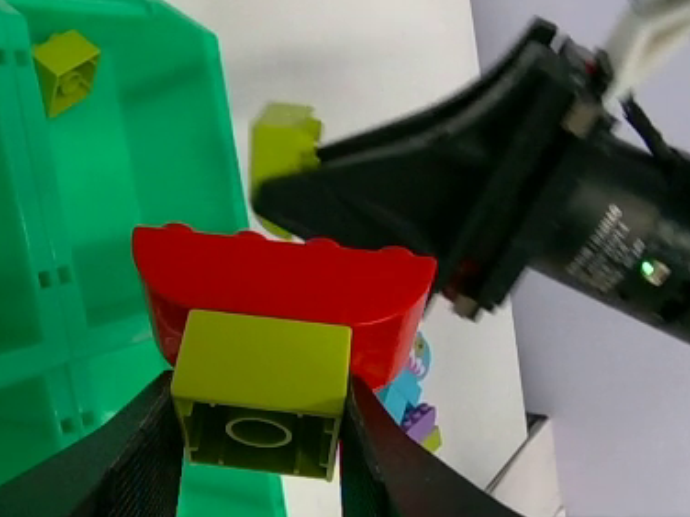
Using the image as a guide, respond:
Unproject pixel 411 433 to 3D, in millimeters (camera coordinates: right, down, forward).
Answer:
(56, 149, 607)

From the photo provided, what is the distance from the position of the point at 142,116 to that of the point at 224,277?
289 millimetres

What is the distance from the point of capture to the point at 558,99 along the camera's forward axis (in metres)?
0.226

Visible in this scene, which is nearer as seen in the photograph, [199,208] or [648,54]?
[648,54]

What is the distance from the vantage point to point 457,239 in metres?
0.254

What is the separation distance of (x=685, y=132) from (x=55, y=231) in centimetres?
66.4

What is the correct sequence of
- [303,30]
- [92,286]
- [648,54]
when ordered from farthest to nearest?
[303,30], [92,286], [648,54]

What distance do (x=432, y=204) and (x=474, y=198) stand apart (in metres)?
0.016

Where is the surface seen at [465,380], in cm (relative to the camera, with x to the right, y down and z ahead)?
(12.6, 12.9, 76.4)

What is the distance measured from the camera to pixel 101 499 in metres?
0.080

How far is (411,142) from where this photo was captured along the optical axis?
0.832 feet

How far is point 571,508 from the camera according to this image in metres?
0.958

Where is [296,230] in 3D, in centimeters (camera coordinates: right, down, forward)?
(-1.9, -1.1, 28.1)

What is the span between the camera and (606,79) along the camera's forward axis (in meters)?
0.238

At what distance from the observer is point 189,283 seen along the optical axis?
14.0 centimetres

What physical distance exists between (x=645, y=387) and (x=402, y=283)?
80.0 cm

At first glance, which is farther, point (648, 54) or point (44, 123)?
point (44, 123)

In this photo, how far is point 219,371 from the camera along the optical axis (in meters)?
0.128

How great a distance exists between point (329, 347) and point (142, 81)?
309mm

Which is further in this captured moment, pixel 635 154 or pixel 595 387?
pixel 595 387

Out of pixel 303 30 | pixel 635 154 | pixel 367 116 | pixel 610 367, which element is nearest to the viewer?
pixel 635 154

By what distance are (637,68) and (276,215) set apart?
134 millimetres

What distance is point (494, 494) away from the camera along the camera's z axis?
80.0 cm
